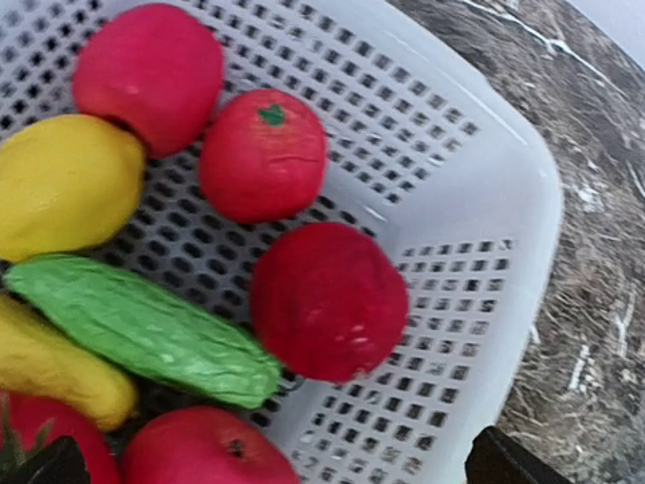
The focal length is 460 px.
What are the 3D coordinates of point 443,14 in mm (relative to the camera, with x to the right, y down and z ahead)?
(106, -188, 345)

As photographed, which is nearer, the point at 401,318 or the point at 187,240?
the point at 401,318

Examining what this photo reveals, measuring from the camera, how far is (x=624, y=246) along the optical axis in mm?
362

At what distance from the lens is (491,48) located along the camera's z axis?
35.5 centimetres

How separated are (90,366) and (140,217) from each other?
0.090 meters

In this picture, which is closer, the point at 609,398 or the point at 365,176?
the point at 365,176

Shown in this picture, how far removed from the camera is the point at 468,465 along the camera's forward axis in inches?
3.93

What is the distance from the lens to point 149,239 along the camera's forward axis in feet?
0.753

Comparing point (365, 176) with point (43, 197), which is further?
point (365, 176)

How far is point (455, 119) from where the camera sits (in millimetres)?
209

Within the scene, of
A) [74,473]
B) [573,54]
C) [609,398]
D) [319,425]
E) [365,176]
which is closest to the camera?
[74,473]

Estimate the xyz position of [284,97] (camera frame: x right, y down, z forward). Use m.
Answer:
(-0.016, -0.066, 0.202)

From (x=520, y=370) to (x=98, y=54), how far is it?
0.318 metres

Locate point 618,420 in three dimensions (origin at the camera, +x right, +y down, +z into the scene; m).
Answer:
(0.259, 0.154, 0.323)

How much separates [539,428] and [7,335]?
33.4cm

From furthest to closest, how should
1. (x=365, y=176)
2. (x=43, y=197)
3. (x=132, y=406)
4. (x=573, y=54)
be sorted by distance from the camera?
(x=573, y=54)
(x=365, y=176)
(x=132, y=406)
(x=43, y=197)

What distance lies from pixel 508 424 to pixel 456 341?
147 mm

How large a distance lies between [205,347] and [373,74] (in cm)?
14.5

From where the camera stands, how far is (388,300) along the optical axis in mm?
186

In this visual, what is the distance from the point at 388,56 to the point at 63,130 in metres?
0.147

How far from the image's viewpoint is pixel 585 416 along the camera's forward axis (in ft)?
1.018

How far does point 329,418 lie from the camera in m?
0.216

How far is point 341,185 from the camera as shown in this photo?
0.884 ft
